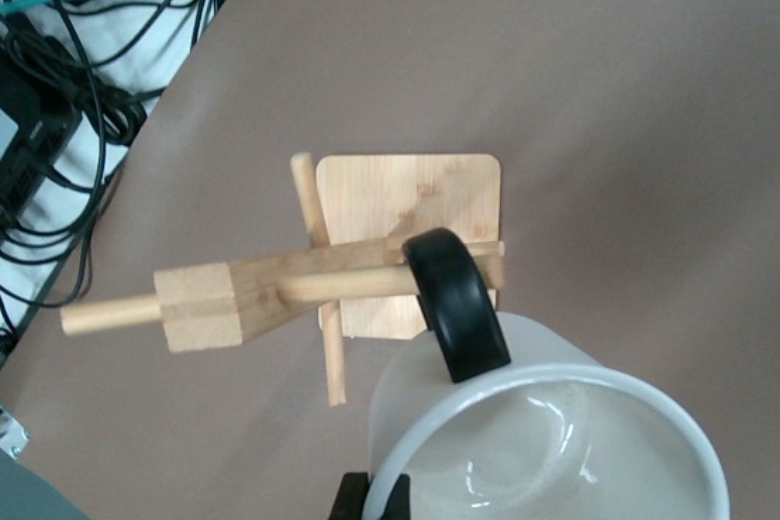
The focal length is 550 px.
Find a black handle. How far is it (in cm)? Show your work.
Position in the image: (455, 303)
Edges: (428, 231), (481, 372)
Span in the image = √((481 − 428)² + (372 − 231)²) = 151 px
Physical span ≈ 3.8 cm
Distance = focal length × physical span ÷ span in the image = 550 × 3.8 ÷ 151 = 13.8 cm
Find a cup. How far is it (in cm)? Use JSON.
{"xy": [549, 453], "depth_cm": 21.0}
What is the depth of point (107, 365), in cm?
56.8
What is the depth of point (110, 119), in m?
0.506
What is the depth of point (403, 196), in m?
0.474
